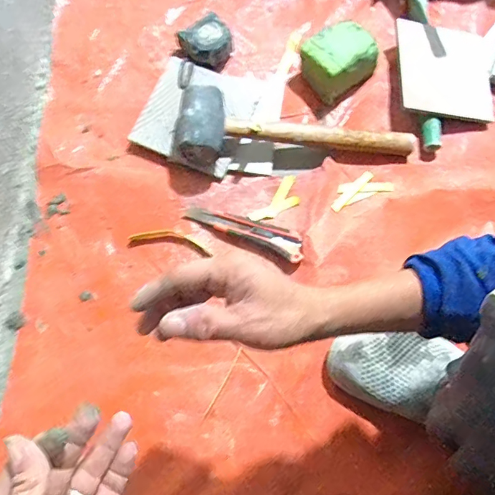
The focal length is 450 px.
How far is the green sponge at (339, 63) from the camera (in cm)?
65.2
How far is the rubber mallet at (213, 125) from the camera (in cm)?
60.8
